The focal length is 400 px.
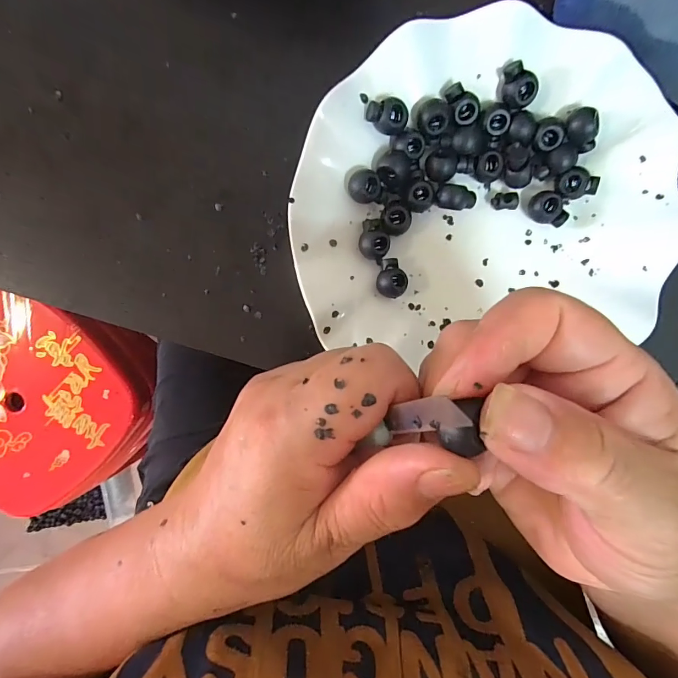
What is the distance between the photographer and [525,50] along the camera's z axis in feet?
0.620

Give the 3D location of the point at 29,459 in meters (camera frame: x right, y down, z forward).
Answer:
(-0.396, 0.154, 0.517)

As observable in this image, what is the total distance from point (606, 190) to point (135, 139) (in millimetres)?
244

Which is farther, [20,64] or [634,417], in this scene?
[20,64]

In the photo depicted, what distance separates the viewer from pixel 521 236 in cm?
21.5

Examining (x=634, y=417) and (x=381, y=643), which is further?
(x=381, y=643)

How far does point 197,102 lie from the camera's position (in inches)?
8.31

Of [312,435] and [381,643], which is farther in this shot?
[381,643]

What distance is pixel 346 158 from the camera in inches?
7.78

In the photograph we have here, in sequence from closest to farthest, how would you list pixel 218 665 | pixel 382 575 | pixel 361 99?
pixel 218 665 < pixel 361 99 < pixel 382 575

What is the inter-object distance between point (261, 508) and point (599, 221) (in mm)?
212

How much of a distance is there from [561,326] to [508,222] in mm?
117

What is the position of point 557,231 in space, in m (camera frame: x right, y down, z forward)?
(0.116, -0.057, 0.214)

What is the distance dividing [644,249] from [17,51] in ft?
1.083

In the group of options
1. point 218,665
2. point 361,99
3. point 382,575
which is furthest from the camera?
point 382,575

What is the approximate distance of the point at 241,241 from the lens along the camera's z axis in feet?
0.714

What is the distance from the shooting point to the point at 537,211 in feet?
0.678

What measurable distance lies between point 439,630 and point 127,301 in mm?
223

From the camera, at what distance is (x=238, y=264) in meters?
0.219

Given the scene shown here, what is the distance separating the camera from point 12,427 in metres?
0.513

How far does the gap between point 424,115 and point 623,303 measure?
13.7cm

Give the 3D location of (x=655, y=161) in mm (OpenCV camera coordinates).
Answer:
(152, -85, 194)

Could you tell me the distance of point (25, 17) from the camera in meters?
0.201
